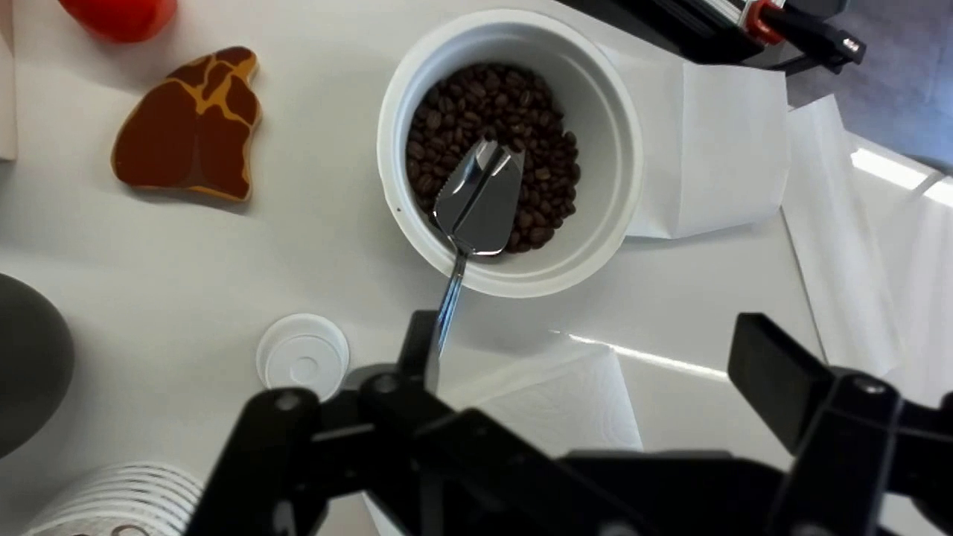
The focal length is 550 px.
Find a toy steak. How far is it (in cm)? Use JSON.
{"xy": [193, 127], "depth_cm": 28.1}
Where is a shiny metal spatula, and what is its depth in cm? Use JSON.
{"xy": [487, 208], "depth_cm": 31.1}
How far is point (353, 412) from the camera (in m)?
0.113
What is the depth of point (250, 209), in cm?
30.4
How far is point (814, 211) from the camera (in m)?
0.425
